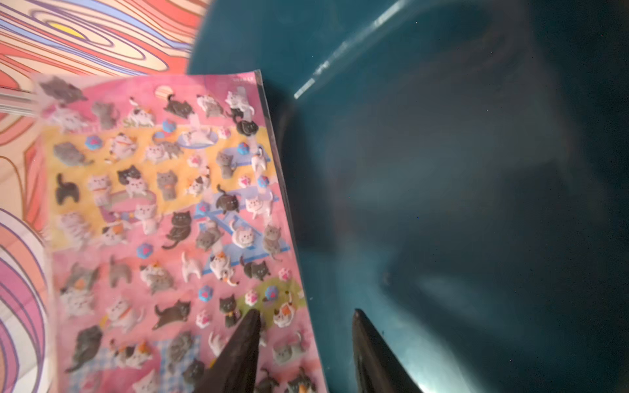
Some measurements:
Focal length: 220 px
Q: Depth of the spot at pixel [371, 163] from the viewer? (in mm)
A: ~116 mm
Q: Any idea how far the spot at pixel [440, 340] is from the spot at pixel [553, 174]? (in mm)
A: ~72 mm
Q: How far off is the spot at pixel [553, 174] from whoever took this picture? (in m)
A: ~0.070 m
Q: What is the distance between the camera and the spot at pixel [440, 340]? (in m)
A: ~0.094 m
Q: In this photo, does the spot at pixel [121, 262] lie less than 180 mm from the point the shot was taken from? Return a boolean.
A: true
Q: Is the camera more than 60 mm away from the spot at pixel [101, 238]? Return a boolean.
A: true
